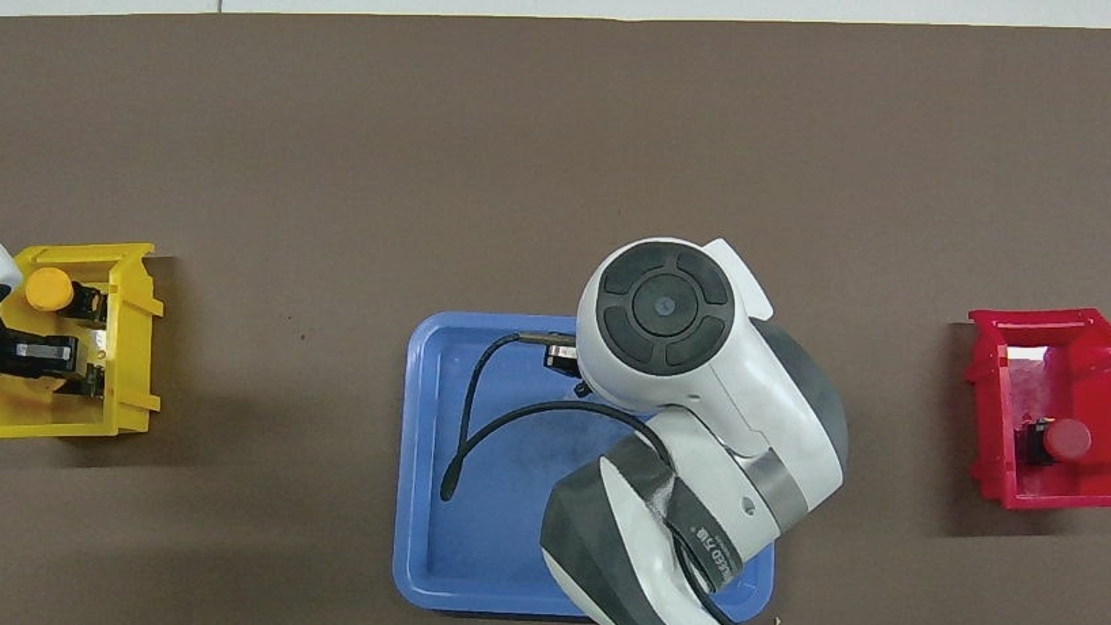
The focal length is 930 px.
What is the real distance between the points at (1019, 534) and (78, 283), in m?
0.88
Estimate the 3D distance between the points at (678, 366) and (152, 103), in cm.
69.5
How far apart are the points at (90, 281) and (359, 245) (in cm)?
23.8
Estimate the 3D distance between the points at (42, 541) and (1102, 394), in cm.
94.7
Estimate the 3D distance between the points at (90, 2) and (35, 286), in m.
0.32
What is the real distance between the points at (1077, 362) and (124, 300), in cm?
84.7
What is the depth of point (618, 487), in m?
0.49
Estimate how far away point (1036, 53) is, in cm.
89.3
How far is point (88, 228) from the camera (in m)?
0.88
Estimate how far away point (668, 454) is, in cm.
48.6
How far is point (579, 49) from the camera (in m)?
0.89
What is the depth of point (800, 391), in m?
0.49
